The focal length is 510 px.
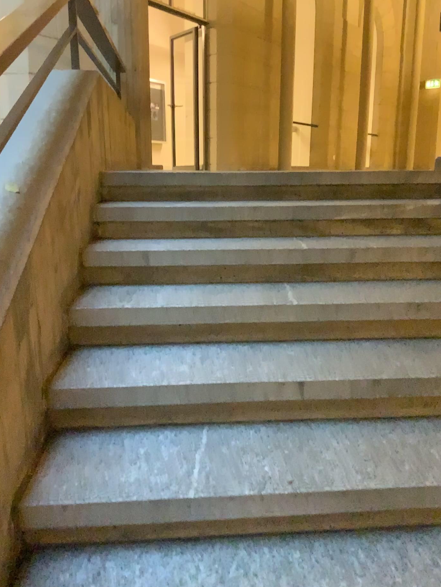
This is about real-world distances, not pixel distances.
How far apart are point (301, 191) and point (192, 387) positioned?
151cm

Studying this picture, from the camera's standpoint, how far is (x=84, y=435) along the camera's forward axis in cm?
153

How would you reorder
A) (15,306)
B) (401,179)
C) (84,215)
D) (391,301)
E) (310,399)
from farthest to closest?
(401,179) > (84,215) > (391,301) > (310,399) > (15,306)

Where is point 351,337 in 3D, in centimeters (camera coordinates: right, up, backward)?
(48, -16, -189)

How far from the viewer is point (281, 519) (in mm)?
1296

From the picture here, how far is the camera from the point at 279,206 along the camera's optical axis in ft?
8.63

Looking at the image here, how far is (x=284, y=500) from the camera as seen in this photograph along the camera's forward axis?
1266 millimetres

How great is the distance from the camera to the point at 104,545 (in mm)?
1302

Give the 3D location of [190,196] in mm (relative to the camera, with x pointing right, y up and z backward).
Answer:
(-156, 508, -2650)

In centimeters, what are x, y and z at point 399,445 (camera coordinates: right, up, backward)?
(52, -44, -149)

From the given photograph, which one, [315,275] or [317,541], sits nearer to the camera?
[317,541]

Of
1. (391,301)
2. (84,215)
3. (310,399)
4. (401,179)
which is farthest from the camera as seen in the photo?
(401,179)

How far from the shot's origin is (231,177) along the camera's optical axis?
8.85ft

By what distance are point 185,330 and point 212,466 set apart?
0.58 meters

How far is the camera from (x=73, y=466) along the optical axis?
1.38m

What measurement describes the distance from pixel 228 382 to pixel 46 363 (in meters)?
0.55

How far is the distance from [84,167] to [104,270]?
1.63 ft

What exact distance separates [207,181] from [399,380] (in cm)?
150

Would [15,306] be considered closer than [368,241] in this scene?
Yes

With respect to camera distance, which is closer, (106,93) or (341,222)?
(341,222)

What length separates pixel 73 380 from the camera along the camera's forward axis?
1579mm

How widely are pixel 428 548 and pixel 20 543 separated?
1012mm

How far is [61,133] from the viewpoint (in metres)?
2.00
